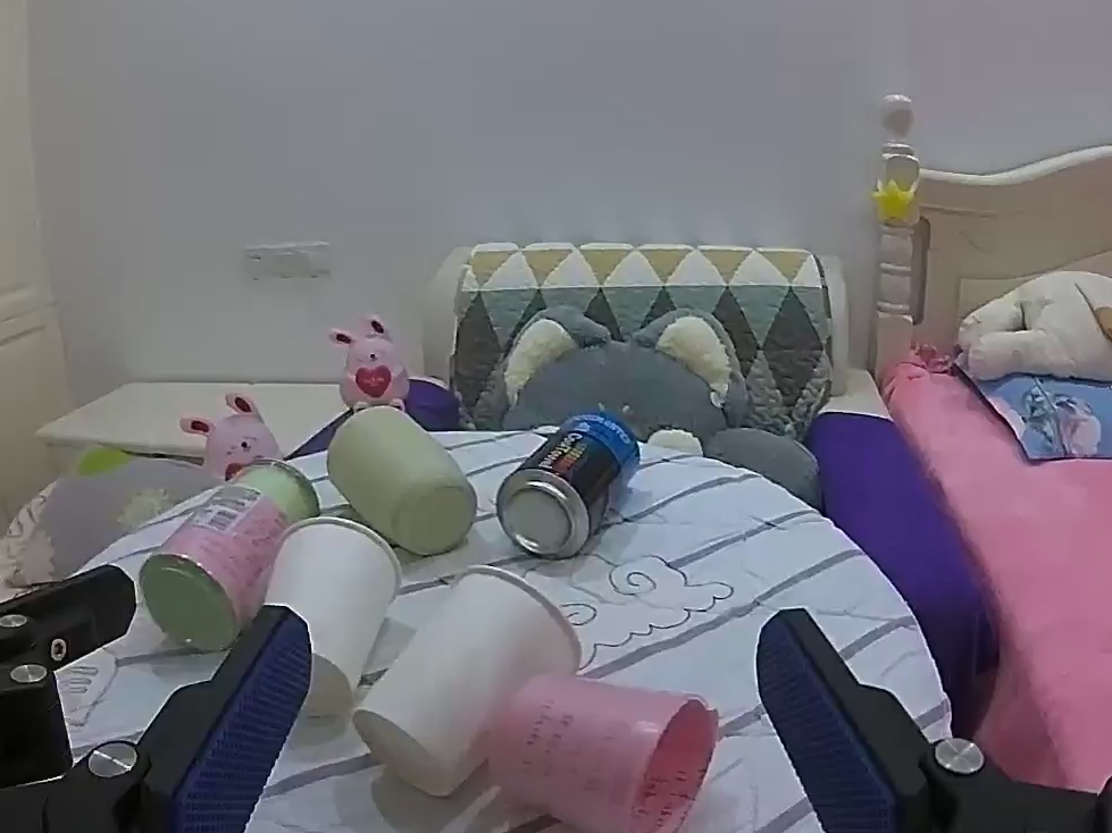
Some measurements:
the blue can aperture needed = 2.2 in
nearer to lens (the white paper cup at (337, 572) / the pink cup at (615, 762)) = The pink cup
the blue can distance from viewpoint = 16.7 in
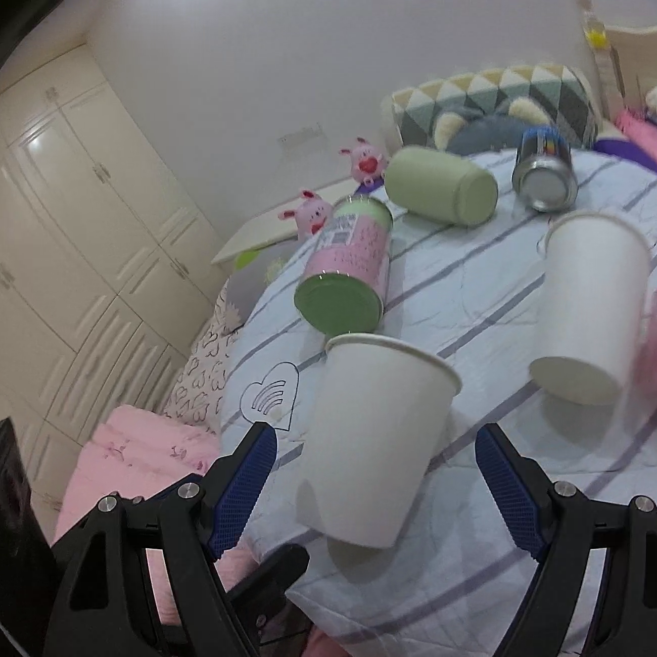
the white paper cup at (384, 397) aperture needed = 2.2 in
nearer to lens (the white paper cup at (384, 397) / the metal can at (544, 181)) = The white paper cup
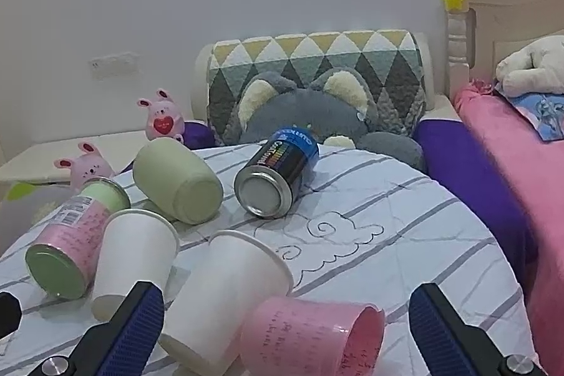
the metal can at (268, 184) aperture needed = 2.3 in
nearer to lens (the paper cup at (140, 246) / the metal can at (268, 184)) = The paper cup
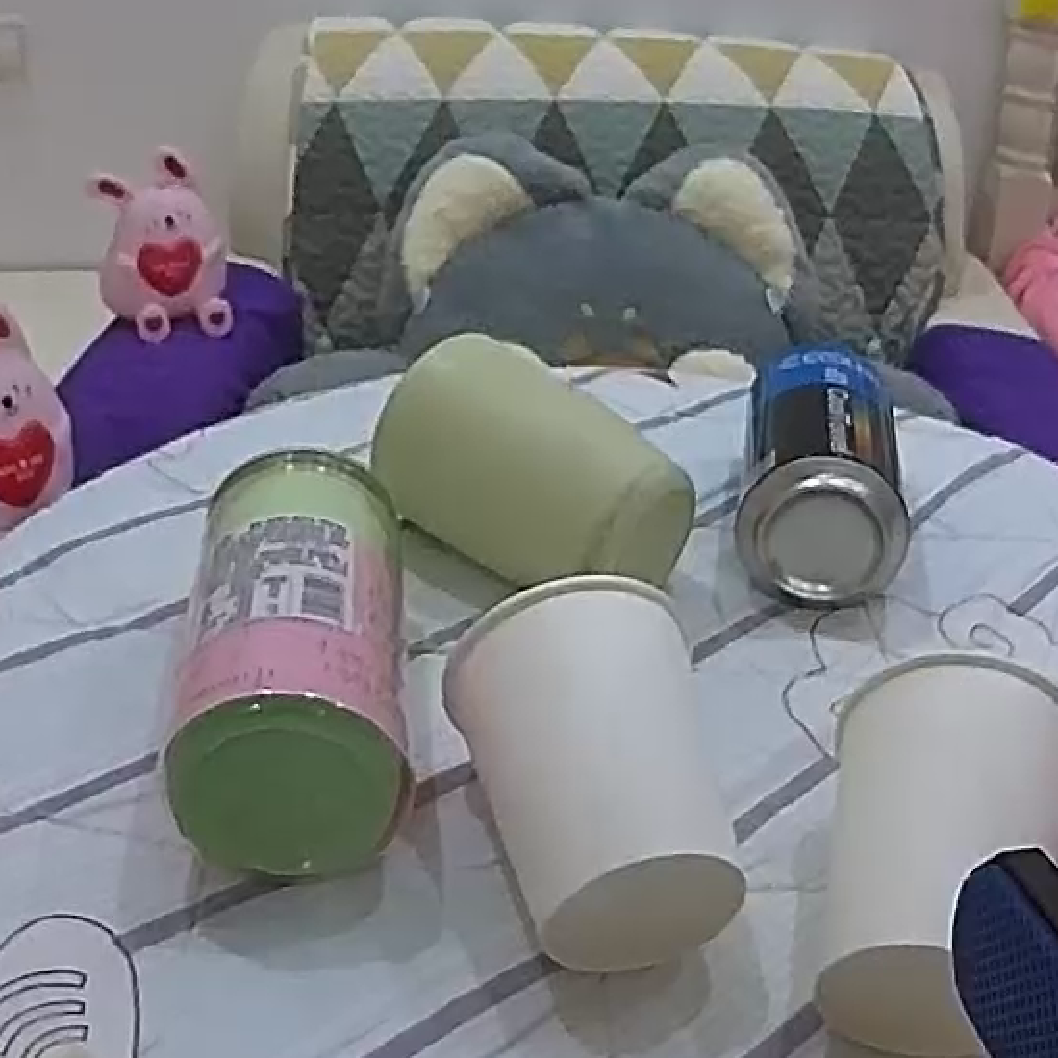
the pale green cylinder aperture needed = 2.8 in
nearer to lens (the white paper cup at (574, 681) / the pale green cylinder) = The white paper cup
